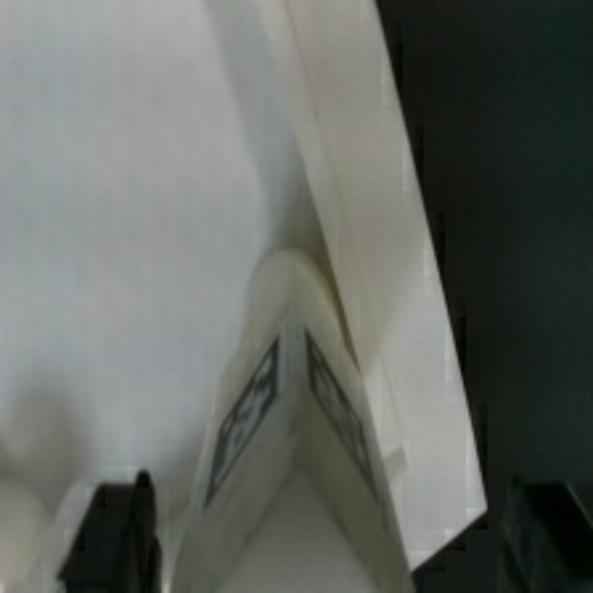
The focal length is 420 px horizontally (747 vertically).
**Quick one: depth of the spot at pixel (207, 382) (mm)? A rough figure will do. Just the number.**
149

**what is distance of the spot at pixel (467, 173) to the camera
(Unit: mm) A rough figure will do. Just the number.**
143

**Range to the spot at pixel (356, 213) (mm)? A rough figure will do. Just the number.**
116

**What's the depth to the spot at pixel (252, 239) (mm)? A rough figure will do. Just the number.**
142

